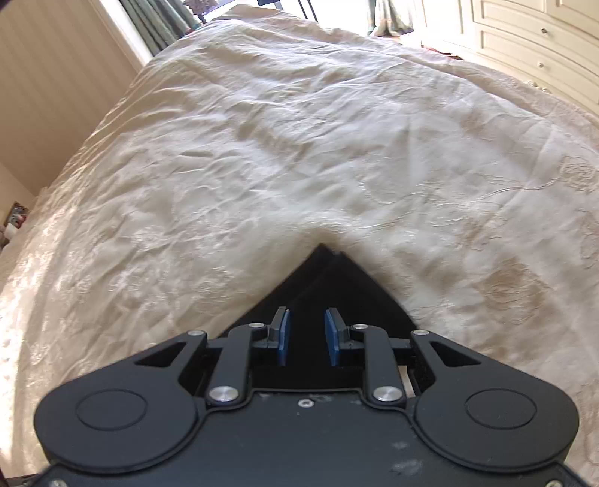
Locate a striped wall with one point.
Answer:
(48, 86)

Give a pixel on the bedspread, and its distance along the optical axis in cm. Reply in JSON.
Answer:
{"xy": [262, 150], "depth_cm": 38.1}

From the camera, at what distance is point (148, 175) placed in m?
0.457

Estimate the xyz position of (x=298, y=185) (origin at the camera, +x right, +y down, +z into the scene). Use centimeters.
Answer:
(-1.1, -6.9, 31.0)

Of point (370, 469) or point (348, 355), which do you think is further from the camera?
point (348, 355)

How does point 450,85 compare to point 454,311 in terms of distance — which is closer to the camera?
point 454,311

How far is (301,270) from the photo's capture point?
243 mm

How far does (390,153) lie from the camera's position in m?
0.290

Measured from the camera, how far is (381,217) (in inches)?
9.85

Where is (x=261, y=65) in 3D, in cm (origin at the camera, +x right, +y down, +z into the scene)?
(-11.0, -42.3, 55.1)

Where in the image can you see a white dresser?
[532, 34]

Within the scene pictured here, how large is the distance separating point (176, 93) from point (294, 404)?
0.816 m

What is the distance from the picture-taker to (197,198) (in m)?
0.361

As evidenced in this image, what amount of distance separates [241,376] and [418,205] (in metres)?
0.227

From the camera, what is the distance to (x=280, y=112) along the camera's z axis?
1.346 feet

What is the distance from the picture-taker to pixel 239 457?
0.038m

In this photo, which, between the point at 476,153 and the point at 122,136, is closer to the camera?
the point at 476,153

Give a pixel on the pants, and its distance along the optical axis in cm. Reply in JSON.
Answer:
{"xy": [322, 277], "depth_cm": 23.1}

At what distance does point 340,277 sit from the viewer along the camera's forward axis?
8.85 inches

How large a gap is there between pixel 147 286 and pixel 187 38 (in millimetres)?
998

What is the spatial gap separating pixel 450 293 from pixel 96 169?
92.4 centimetres
